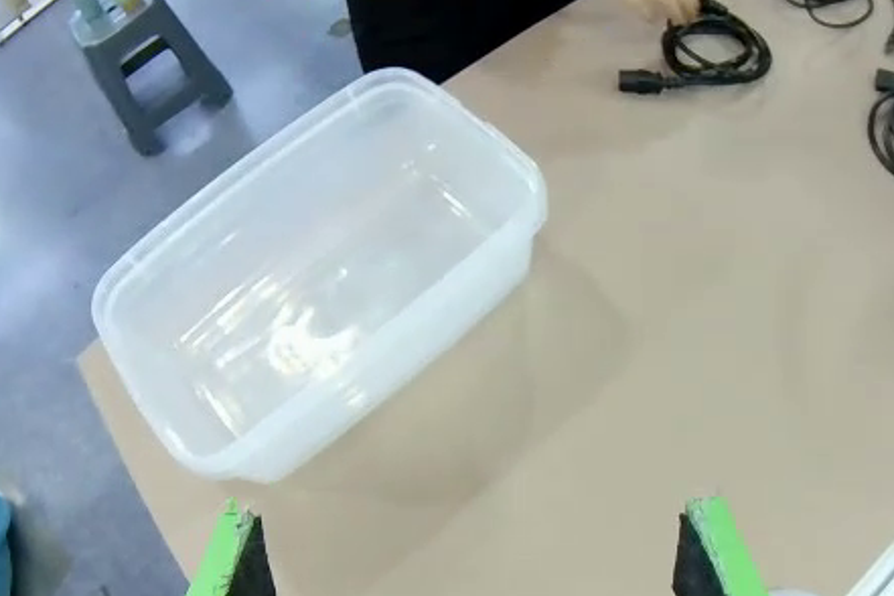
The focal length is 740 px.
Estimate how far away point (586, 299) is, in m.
0.601
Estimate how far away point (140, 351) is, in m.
0.541
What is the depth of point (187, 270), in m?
0.585
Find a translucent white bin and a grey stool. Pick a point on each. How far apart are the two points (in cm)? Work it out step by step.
Translucent white bin: at (343, 256), depth: about 64.2 cm
Grey stool: at (118, 49), depth: about 169.0 cm
Offset across the image: about 107.4 cm
Depth offset = 169.0 - 64.2 = 104.8 cm
Distance = sqrt(offset across the image^2 + depth offset^2) = sqrt(107.4^2 + 104.8^2) = 150.1 cm
